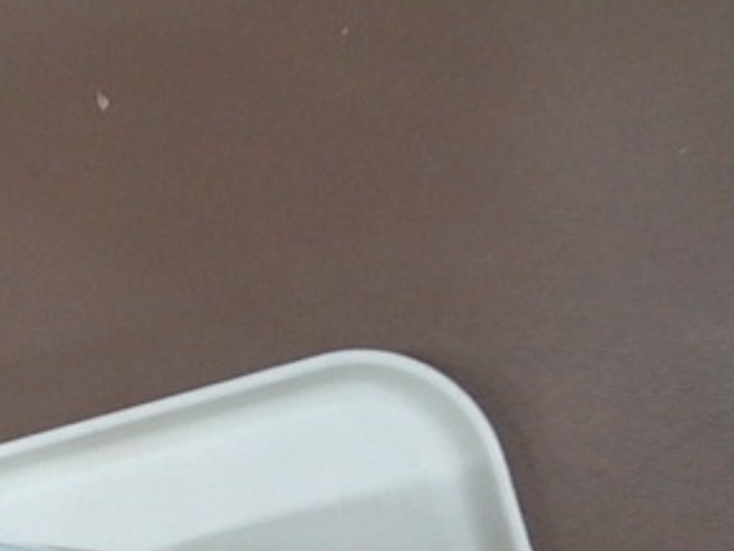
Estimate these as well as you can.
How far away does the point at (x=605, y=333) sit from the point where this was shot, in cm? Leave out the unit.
23.8
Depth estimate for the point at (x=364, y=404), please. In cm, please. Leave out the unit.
23.0
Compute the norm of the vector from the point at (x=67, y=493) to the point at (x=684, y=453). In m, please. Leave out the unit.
0.146
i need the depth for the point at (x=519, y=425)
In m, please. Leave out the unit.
0.233
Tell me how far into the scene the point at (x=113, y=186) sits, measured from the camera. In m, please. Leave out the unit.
0.250
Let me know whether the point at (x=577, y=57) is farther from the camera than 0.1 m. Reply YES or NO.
YES
